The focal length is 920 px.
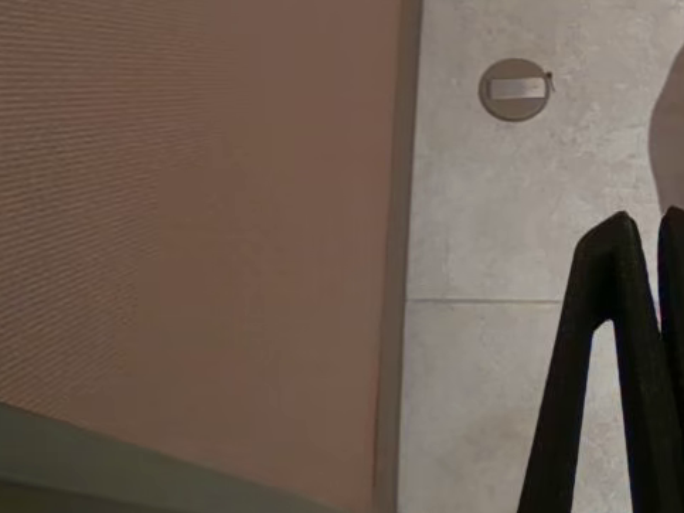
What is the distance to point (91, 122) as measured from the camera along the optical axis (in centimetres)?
28.8

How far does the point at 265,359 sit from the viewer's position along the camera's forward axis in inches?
16.69

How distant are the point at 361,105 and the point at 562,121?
236 mm

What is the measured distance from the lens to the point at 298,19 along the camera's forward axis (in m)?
0.473

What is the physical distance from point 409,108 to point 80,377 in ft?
1.710

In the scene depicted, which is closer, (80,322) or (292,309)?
(80,322)

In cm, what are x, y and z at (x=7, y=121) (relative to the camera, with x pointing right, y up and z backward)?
(-7.9, 3.3, -25.4)

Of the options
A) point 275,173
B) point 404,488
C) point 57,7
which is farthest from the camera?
point 404,488

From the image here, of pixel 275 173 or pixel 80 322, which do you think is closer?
pixel 80 322

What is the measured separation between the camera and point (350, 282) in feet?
1.861

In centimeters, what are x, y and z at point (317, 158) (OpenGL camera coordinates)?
(-1.0, 5.1, -50.1)

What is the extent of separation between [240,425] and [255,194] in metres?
0.096

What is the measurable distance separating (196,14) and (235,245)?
0.090 meters

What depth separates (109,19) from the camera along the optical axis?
0.299 m

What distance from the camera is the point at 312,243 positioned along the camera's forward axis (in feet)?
1.606

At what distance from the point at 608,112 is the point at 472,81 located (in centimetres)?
11.9

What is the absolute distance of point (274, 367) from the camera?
1.416 ft

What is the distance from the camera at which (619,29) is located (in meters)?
0.791

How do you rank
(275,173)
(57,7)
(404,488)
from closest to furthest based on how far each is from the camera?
(57,7) < (275,173) < (404,488)

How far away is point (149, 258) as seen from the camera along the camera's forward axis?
1.058ft

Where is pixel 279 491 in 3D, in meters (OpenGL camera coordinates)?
(-0.025, -0.098, -0.404)

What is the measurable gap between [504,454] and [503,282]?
0.434ft
